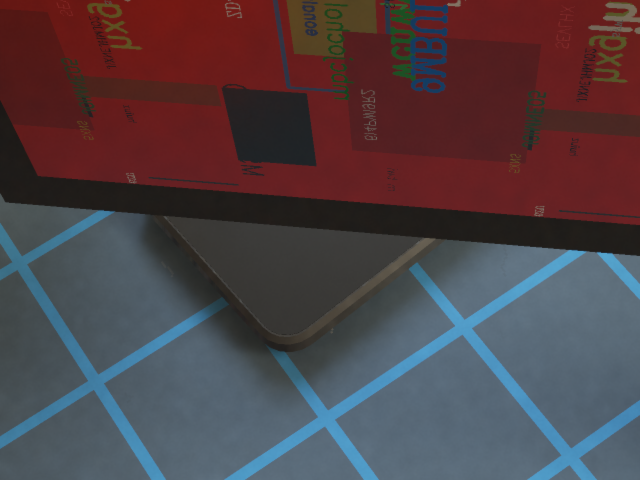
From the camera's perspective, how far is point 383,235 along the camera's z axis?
356mm

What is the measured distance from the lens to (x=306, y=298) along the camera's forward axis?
349mm

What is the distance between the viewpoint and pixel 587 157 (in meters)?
0.188

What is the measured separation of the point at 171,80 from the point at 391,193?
41 millimetres

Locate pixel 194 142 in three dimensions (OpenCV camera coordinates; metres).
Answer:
(-0.019, -0.015, 0.199)

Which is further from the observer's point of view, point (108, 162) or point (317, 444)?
point (317, 444)

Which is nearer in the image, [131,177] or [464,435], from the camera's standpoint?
[131,177]

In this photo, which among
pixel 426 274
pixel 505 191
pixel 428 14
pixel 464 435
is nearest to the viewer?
pixel 428 14

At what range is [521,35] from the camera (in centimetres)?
16.5

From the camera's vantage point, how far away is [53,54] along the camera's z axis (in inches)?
7.22

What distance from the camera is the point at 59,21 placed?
0.578 feet

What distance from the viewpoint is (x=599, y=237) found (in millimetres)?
209

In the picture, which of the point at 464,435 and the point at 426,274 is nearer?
the point at 464,435

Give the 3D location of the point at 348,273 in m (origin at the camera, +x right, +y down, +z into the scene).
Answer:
(0.008, 0.009, 0.351)

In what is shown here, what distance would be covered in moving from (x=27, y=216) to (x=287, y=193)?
18.6cm

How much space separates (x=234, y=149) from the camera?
0.654ft

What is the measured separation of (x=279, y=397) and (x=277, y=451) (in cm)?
1.5

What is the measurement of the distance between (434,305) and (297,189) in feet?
0.502

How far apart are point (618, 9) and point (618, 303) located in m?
0.202

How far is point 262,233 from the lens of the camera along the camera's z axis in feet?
1.178

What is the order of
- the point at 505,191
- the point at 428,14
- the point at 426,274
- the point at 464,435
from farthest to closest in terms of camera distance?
the point at 426,274
the point at 464,435
the point at 505,191
the point at 428,14

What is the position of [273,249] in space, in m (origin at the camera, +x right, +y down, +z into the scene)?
(-0.013, 0.003, 0.356)
